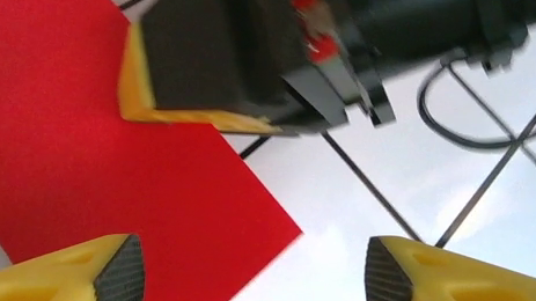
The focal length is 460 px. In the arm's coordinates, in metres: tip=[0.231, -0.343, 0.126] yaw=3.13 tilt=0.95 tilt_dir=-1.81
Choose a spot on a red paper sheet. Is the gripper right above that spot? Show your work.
Red paper sheet: pixel (1, 51)
Going straight down, the gripper lands at: (184, 280)
Gap right in the image ≈ -0.082 m
Gap up in the image ≈ 0.091 m
Image right, in the arm's axes = (cos(yaw), sin(yaw)) = (cos(3.13), sin(3.13)) = (-1.000, 0.012)
Image up, in the arm's axes = (-sin(yaw), cos(yaw)) = (-0.012, -1.000)
Move = gap right × image right + gap up × image up = -0.082 × (-1.000, 0.012) + 0.091 × (-0.012, -1.000) = (0.081, -0.092) m
Goal = tip + move = (0.231, -0.343) + (0.081, -0.092) = (0.312, -0.435) m
Distance to move = √(0.081² + (-0.092)²) = 0.123 m
Lined up (within 0.02 m)? 0.123 ≥ 0.02, so no
